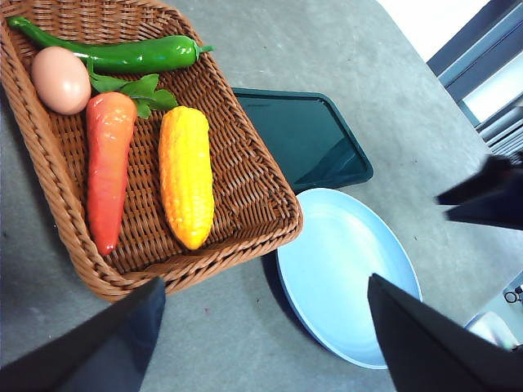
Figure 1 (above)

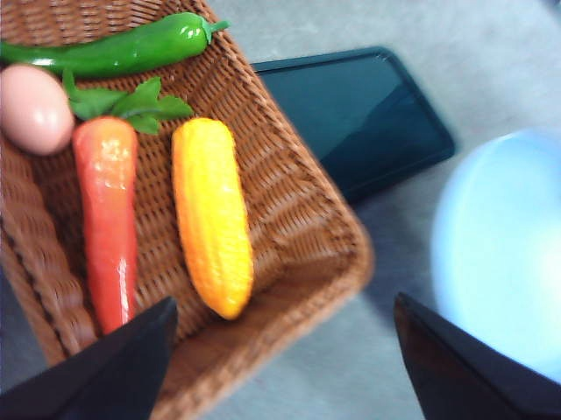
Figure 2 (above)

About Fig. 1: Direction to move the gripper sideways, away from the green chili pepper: right.
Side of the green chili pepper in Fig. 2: left.
